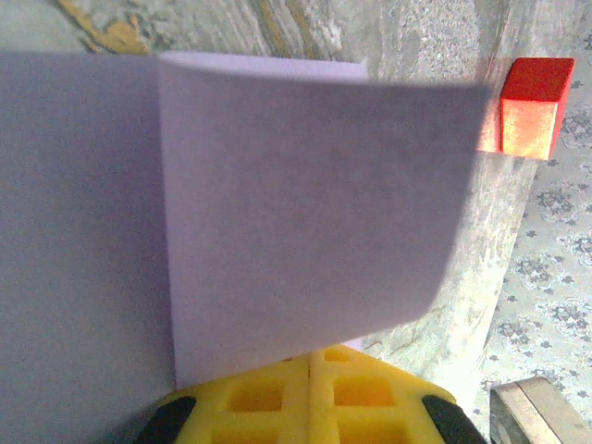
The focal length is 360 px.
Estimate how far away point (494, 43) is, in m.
0.17
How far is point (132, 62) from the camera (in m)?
0.04
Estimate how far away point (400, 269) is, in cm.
6.8
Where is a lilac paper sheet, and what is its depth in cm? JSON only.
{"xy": [315, 193], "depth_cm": 5.5}
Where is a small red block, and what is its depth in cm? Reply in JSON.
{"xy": [533, 101], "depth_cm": 20.0}
